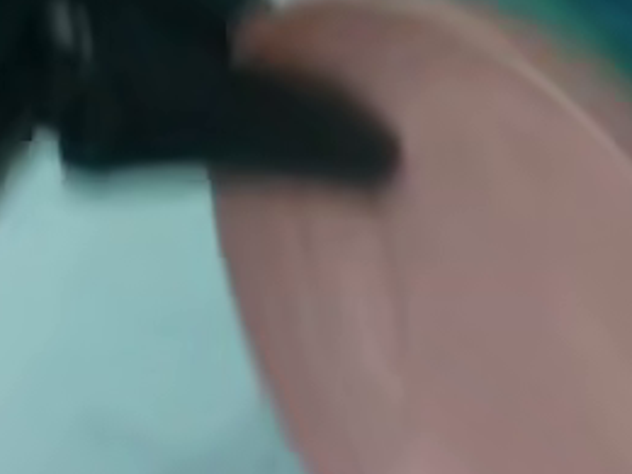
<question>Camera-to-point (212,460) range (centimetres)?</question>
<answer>I'd say 66.7 centimeters.</answer>
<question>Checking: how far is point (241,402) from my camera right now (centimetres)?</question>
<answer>Its depth is about 67.3 centimeters.</answer>
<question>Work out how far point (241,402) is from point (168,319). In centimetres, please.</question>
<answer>Somewhere around 8.5 centimeters.</answer>
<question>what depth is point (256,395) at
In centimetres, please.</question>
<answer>Estimated at 66.9 centimeters.</answer>
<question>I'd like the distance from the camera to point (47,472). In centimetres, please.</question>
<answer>About 74.6 centimeters from the camera.</answer>
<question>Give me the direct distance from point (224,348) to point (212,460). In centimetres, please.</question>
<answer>5.7 centimeters or so.</answer>
